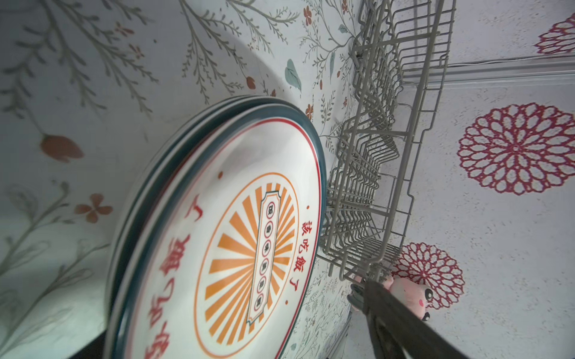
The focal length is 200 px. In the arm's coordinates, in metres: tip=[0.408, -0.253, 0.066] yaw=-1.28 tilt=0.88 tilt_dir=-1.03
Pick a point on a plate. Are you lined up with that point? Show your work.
Plate: at (218, 272)
Where the gripper would land if lowered straight down: (229, 260)
Error right in the picture: about -0.009 m
Error up in the picture: about -0.002 m
Picture right, in the arm's axes = (cos(yaw), sin(yaw)) = (cos(-1.28), sin(-1.28)) = (0.287, -0.958)
Picture up, in the arm's axes = (-sin(yaw), cos(yaw)) = (0.958, 0.287)
Move = error right * picture right + error up * picture up = -0.009 * (0.287, -0.958) + (-0.002) * (0.958, 0.287) = (-0.004, 0.008) m
Target = tip + move = (0.408, -0.253) + (-0.004, 0.008) = (0.404, -0.245) m
Distance to move = sqrt((-0.004)^2 + 0.008^2) = 0.009 m
Lined up (within 0.02 m)? 0.009 < 0.02, so yes
